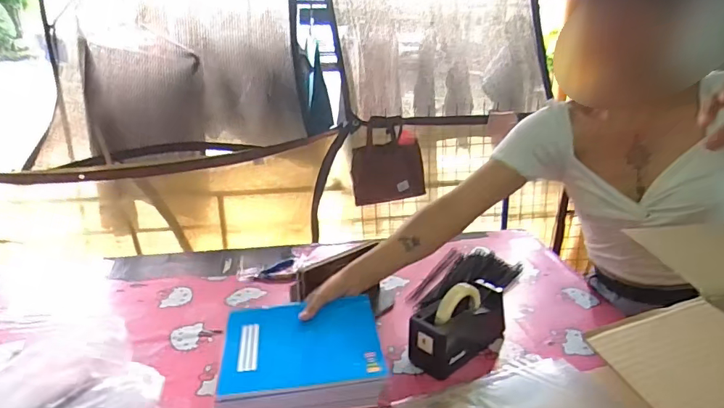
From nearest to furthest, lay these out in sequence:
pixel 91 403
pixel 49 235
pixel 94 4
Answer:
1. pixel 91 403
2. pixel 94 4
3. pixel 49 235

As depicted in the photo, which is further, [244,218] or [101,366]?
[244,218]

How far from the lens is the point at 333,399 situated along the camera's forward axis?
725mm

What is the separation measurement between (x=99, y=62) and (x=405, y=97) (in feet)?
3.657

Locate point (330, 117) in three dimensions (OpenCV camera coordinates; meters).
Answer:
(-0.119, -0.325, 1.800)

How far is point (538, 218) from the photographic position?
2.149 meters

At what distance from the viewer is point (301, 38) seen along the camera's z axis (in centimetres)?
176.2

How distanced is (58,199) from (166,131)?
1.746 ft

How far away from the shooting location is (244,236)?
1.839 metres

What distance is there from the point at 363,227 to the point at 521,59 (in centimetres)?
94.7

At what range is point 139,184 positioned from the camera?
1.756 m

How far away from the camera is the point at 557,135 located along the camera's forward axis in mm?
896

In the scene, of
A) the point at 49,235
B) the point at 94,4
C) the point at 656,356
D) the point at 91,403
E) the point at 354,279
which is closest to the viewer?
the point at 656,356

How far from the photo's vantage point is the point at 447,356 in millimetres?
787

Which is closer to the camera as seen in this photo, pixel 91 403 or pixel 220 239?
pixel 91 403

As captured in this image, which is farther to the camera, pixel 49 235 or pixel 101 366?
pixel 49 235

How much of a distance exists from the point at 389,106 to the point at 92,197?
125.2 centimetres

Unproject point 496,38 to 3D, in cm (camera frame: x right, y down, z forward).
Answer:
(53.5, -65.9, 189.2)

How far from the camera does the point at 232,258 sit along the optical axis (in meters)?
1.206

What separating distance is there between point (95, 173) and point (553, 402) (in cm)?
161.6

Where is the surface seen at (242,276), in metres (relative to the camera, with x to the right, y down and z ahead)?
(-0.279, 0.170, 1.112)

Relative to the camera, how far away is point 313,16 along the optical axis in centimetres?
175.6

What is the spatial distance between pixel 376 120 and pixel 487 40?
568 millimetres
